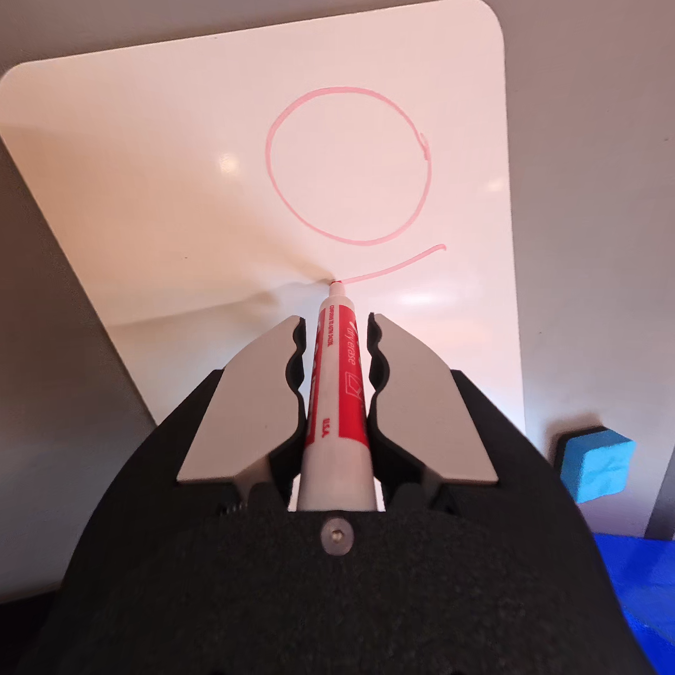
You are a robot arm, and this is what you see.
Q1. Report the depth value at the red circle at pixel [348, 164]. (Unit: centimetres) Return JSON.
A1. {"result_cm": 14.3}

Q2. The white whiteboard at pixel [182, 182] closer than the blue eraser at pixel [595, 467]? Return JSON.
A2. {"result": true}

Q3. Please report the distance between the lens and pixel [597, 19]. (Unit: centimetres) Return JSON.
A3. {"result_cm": 15.3}

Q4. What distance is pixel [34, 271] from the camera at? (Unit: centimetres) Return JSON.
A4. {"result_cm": 12.6}

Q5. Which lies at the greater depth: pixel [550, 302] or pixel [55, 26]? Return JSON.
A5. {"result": "pixel [550, 302]"}

